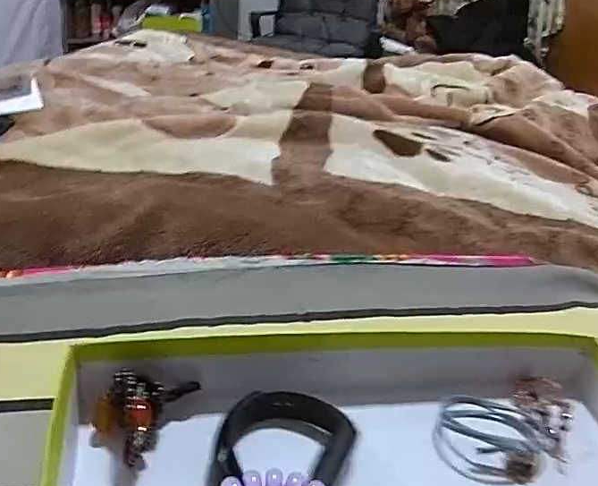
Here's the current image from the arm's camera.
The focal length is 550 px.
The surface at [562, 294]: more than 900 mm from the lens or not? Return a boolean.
False

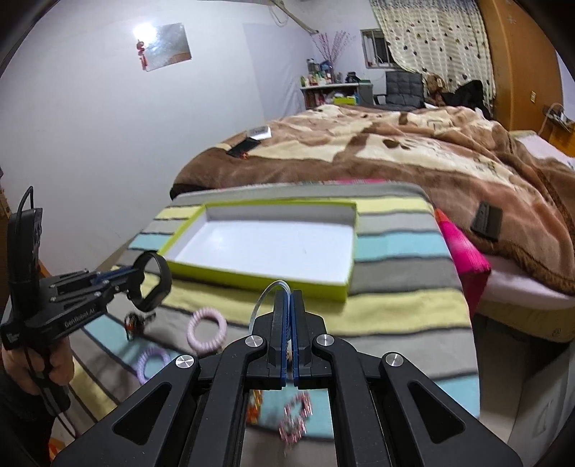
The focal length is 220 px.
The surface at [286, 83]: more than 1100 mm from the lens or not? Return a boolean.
True

